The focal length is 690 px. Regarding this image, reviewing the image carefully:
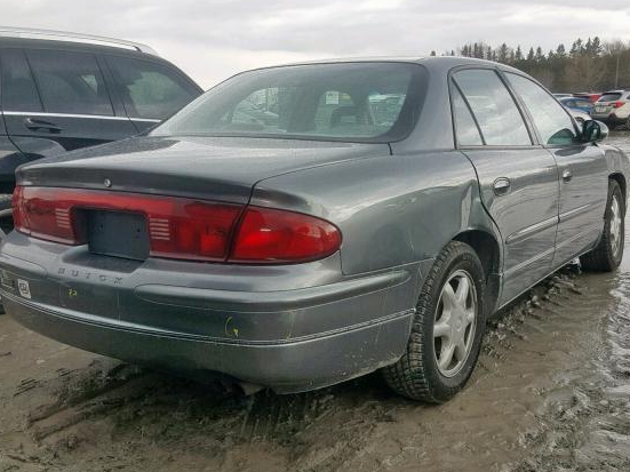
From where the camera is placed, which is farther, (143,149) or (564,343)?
(564,343)

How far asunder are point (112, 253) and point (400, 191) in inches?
42.4

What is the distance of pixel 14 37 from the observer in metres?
4.61

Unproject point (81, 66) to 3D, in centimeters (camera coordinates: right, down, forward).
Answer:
(-166, -120, 491)

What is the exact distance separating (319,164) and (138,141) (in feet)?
3.50

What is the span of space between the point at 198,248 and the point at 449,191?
1.12 m

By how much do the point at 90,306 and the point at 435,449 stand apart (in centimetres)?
139

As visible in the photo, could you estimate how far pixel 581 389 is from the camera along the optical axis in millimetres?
3154

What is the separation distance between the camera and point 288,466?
99.0 inches

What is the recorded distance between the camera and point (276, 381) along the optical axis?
2260 millimetres

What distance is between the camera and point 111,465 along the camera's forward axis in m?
2.53

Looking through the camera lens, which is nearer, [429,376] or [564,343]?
[429,376]

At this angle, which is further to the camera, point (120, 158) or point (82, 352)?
point (82, 352)

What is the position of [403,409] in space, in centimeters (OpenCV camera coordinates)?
(38, 74, 295)

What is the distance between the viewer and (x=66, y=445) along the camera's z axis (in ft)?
8.79

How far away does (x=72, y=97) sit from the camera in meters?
4.78

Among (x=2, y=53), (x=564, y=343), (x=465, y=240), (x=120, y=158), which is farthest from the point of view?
(x=2, y=53)

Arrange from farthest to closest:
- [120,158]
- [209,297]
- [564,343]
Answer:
1. [564,343]
2. [120,158]
3. [209,297]

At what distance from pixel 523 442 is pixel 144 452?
4.77 feet

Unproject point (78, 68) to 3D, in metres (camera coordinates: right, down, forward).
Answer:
(-1.67, -1.19, 4.89)

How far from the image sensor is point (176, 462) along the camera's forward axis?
256 cm

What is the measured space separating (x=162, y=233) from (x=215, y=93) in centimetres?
158

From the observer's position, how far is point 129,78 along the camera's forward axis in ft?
16.9
